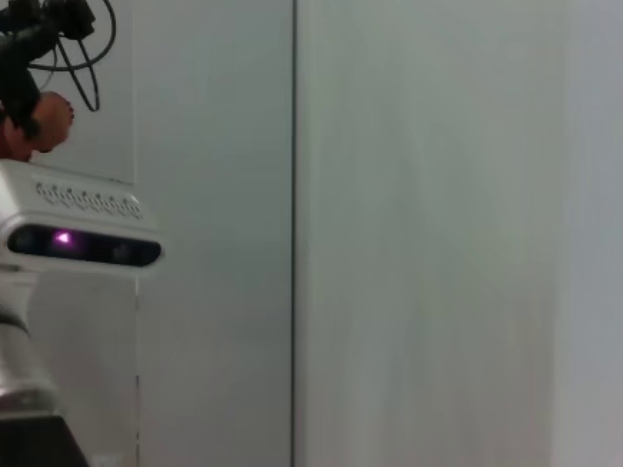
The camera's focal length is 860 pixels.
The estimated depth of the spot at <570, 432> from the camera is 0.78 metres.
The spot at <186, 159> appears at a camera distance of 2.14 metres.
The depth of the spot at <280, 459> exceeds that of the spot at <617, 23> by 1.58 metres.
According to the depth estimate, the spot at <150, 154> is 2.12 metres from the camera.
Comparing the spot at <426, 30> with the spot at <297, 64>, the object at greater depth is the spot at <297, 64>.
